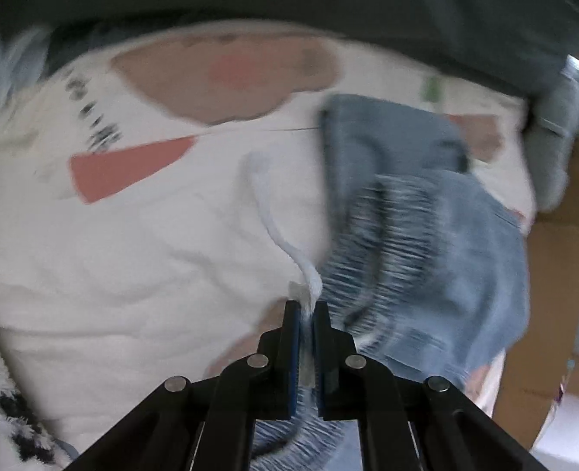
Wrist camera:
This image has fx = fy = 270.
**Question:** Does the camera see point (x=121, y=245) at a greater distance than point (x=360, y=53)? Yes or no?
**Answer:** no

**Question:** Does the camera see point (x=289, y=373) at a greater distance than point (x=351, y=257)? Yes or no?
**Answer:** no

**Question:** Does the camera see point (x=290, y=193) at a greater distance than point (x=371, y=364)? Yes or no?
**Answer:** yes

